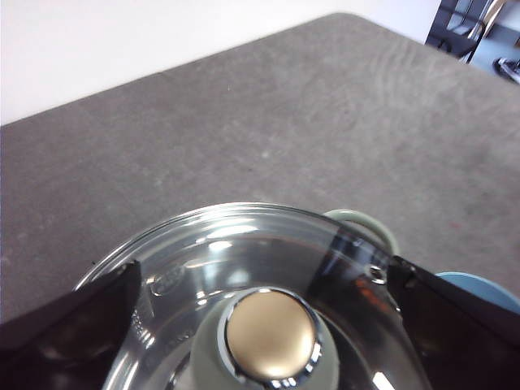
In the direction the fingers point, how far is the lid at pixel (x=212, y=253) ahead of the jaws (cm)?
12.0

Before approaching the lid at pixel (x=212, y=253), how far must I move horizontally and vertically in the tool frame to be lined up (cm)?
3.9 to the left and 6.1 down

